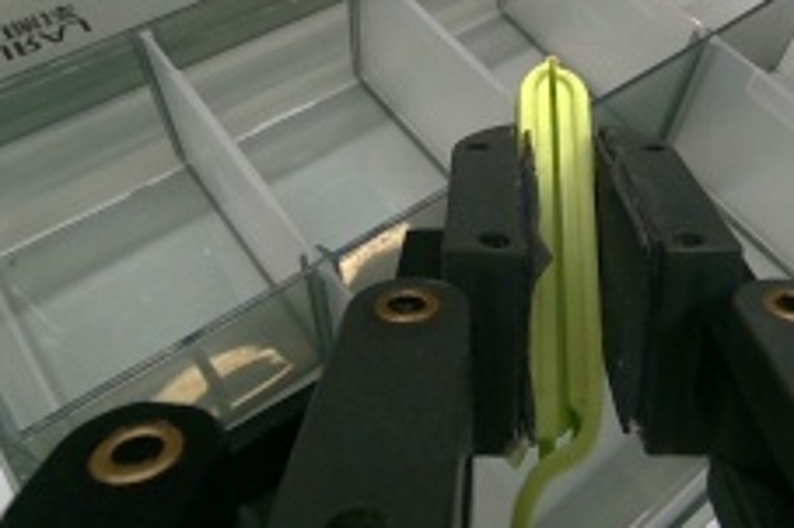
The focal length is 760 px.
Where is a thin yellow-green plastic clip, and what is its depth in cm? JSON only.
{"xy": [554, 131], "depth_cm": 9.9}
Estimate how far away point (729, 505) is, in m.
0.078
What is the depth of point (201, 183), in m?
0.175
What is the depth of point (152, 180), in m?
0.173
